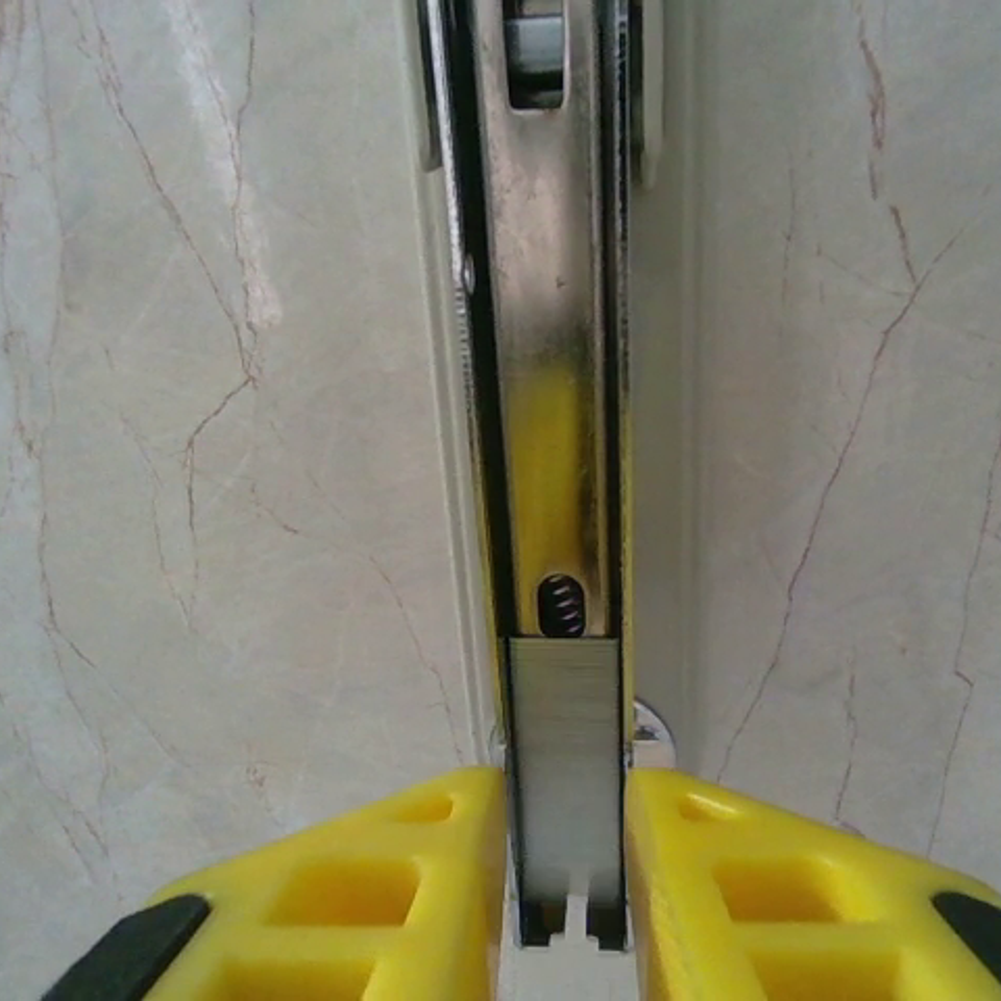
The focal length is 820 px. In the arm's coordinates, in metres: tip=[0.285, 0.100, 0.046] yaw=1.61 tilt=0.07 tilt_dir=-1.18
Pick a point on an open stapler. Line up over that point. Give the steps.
Open stapler: at (551, 418)
Spot straight below the gripper: (566, 786)
Error right in the image: about -0.001 m
Error up in the image: about 0.044 m
Image right, in the arm's axes = (cos(yaw), sin(yaw)) = (cos(1.61), sin(1.61)) = (-0.039, 0.999)
Image up, in the arm's axes = (-sin(yaw), cos(yaw)) = (-0.999, -0.039)
Move = error right * image right + error up * image up = -0.001 * (-0.039, 0.999) + 0.044 * (-0.999, -0.039) = (-0.044, -0.003) m
New position = tip + move = (0.285, 0.100) + (-0.044, -0.003) = (0.241, 0.097) m
Length of the move = sqrt((-0.044)^2 + (-0.003)^2) = 0.044 m
Lined up to begin with (within 0.02 m)? 0.044 >= 0.02, so no
